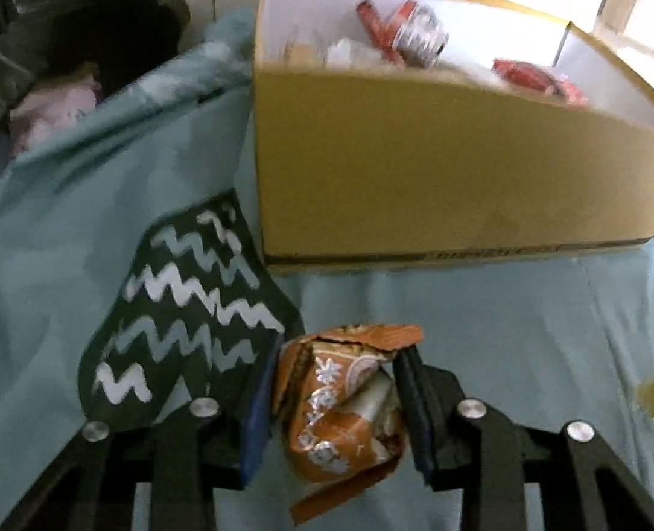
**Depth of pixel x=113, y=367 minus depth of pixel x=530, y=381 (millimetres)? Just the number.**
-27

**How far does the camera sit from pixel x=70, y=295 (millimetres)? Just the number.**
170

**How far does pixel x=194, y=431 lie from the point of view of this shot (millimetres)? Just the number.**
70

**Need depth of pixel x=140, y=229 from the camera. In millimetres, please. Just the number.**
190

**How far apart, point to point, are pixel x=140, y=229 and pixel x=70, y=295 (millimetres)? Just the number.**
57

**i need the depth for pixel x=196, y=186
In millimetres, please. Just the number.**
217

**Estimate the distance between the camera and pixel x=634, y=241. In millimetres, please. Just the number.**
228

